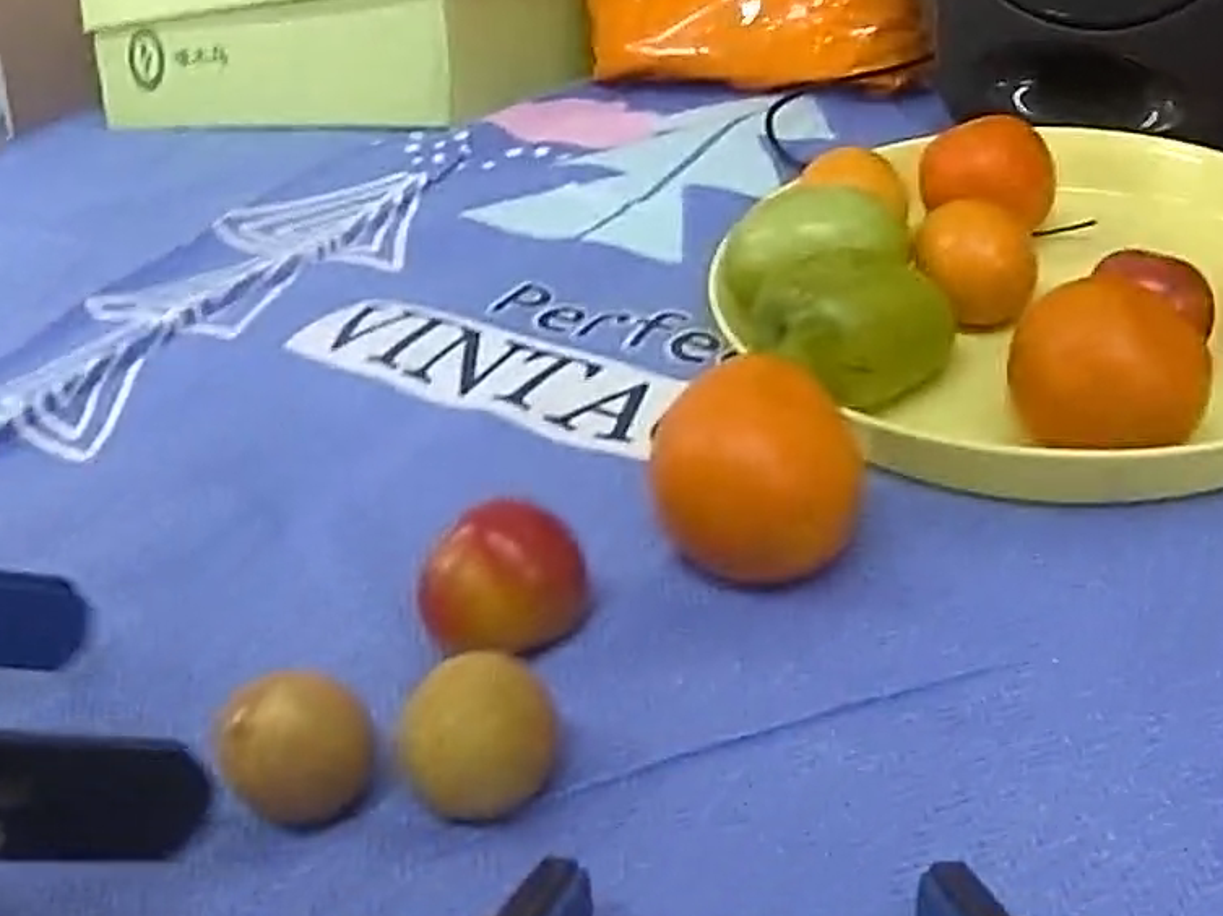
Question: If I pad the canvas so the yellow plate @ (1162, 194) ends up centred, which side needs no padding, right or left?
a. right
b. left
Answer: b

Question: From which side should air be blown at the yellow plate @ (1162, 194) to move it toward the photo's middle, right or left?
a. left
b. right
Answer: b

